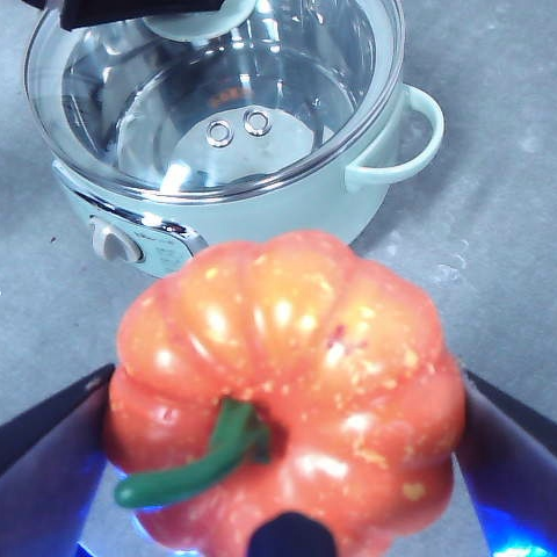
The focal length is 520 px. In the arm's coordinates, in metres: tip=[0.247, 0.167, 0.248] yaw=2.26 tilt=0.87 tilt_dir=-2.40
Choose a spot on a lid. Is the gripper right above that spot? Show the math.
Lid: at (236, 113)
Spot straight below the gripper: (282, 377)
Offset right in the picture ~ -0.057 m
Offset up in the picture ~ 0.314 m
Picture right, in the arm's axes = (cos(yaw), sin(yaw)) = (cos(2.26), sin(2.26)) = (-0.636, 0.772)
Picture up, in the arm's axes = (-sin(yaw), cos(yaw)) = (-0.772, -0.636)
Move = offset right * picture right + offset up * picture up = -0.057 * (-0.636, 0.772) + 0.314 * (-0.772, -0.636) = (-0.206, -0.244) m
New position = tip + move = (0.247, 0.167) + (-0.206, -0.244) = (0.041, -0.077) m
Length of the move = sqrt((-0.206)**2 + (-0.244)**2) = 0.319 m
Lined up (within 0.02 m)? 0.319 >= 0.02, so no
